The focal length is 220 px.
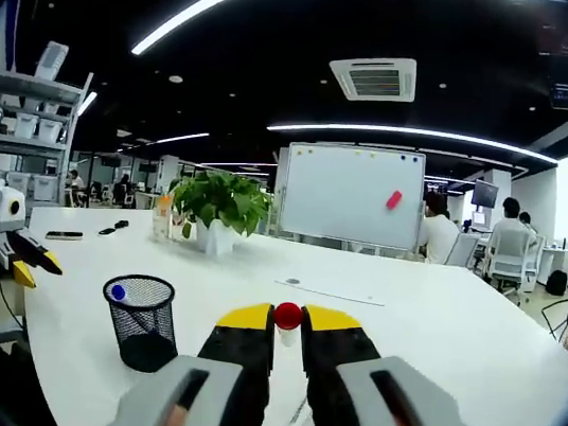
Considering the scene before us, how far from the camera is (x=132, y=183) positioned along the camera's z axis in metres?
4.79

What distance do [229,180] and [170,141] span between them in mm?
5369

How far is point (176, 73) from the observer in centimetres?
256.8

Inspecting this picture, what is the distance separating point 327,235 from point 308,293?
2.952ft

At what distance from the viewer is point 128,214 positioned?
1.36 metres

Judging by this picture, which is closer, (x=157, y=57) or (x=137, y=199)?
(x=157, y=57)

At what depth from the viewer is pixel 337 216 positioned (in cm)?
137.1

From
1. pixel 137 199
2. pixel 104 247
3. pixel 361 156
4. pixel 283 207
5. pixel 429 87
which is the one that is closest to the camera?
pixel 104 247

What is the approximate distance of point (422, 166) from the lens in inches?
44.91

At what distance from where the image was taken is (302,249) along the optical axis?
41.63 inches

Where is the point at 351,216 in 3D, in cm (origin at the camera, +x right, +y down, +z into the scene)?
(41.3, 2.4, 133.5)

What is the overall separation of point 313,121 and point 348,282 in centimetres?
382.6

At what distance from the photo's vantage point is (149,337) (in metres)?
0.18

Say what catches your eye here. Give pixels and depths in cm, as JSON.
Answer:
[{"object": "table", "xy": [432, 317], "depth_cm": 37.8}, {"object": "red-capped marker", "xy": [288, 316], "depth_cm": 10.5}, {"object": "whiteboard", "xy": [351, 196], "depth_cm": 133.0}]

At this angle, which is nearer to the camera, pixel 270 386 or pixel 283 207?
pixel 270 386

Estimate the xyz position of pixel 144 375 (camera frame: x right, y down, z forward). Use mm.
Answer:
(-158, 190, 168)

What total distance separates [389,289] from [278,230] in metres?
1.03

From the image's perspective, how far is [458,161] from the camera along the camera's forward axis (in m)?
4.23
